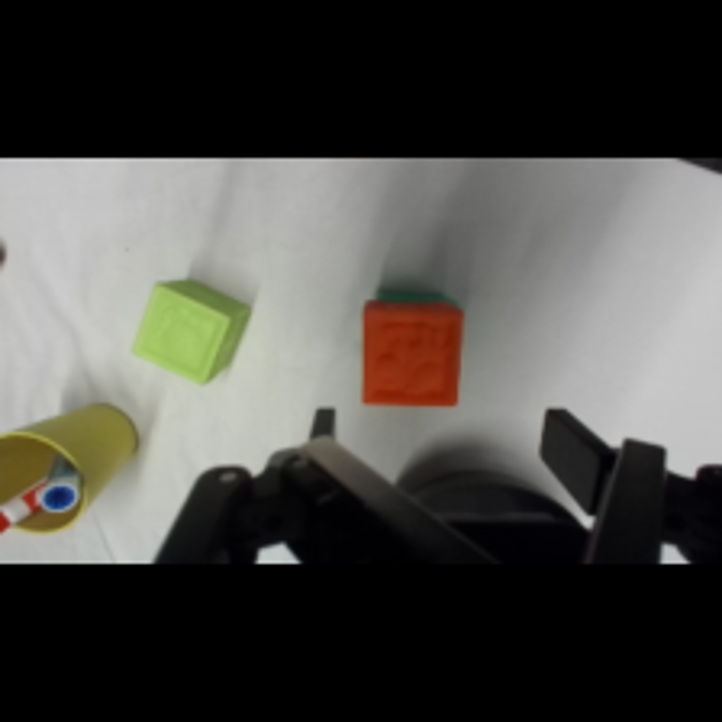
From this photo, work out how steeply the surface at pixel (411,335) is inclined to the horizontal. 3 degrees
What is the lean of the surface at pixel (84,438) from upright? 8 degrees
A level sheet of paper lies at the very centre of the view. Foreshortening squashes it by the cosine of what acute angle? 14 degrees
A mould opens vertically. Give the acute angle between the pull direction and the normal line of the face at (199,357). 1 degree
